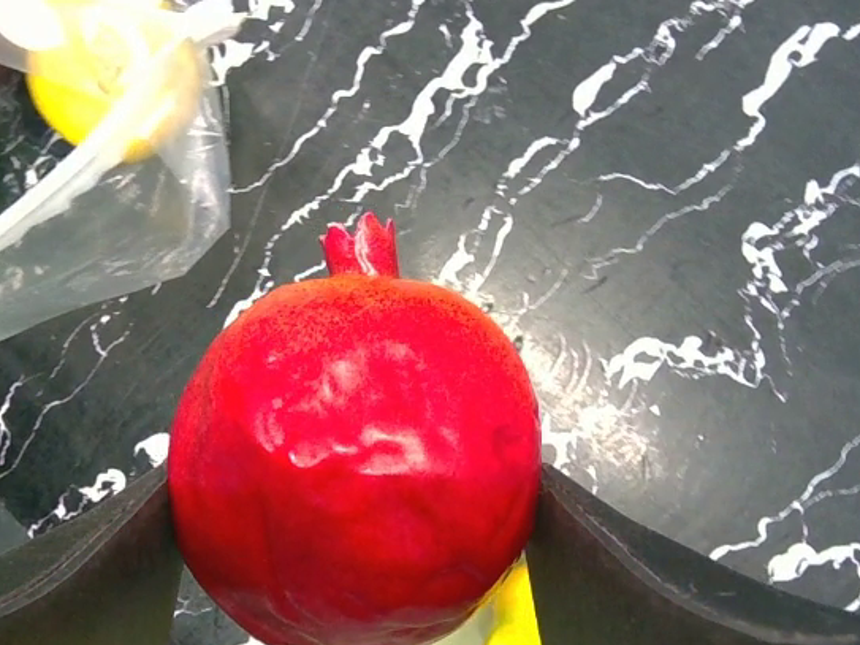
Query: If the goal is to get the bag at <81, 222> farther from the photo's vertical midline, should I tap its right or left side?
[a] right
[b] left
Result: [a]
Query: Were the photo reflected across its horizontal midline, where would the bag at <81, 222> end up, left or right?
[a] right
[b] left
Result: [b]
